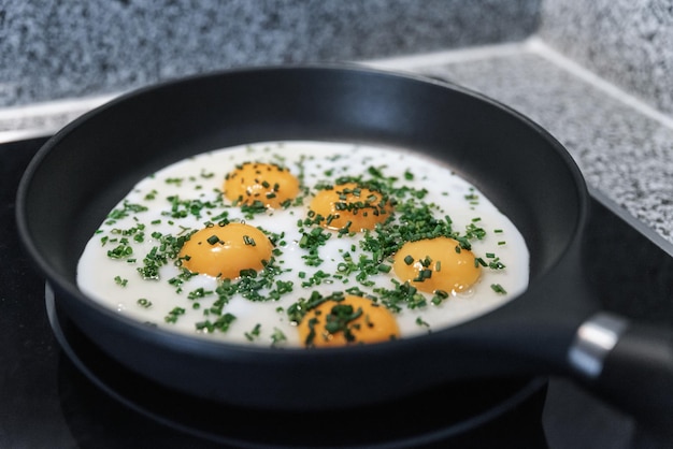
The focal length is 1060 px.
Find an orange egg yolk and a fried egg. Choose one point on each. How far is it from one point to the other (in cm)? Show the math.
Orange egg yolk: pixel (347, 323), depth ~ 42.5 cm
Fried egg: pixel (303, 247), depth ~ 50.6 cm
Offset in the image plane ~ 3.5 cm
Depth offset = 50.6 - 42.5 = 8.1 cm
Straight-line distance = sqrt(offset in the image plane**2 + depth offset**2) = sqrt(3.5**2 + 8.1**2) = 8.8 cm
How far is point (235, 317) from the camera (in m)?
0.458
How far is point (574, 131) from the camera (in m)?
0.621
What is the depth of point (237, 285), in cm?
47.7
